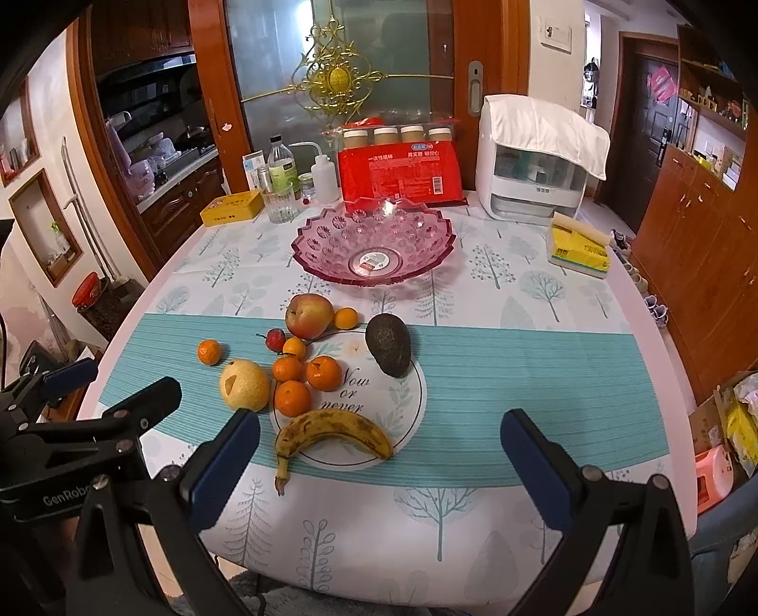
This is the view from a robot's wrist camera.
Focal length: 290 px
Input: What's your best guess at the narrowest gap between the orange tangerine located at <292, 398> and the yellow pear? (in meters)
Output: 0.009 m
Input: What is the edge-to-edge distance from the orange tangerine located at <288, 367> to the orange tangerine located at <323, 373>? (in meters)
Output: 0.011 m
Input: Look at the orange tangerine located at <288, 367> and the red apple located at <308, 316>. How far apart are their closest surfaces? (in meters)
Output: 0.036 m
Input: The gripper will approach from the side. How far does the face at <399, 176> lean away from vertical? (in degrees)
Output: 20 degrees
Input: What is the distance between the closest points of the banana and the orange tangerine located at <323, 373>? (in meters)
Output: 0.035 m
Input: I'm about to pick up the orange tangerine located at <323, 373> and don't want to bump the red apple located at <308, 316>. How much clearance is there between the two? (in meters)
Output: 0.044 m
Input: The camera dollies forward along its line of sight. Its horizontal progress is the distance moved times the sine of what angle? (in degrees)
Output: 43 degrees
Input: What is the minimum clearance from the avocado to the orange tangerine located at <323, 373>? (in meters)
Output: 0.044 m
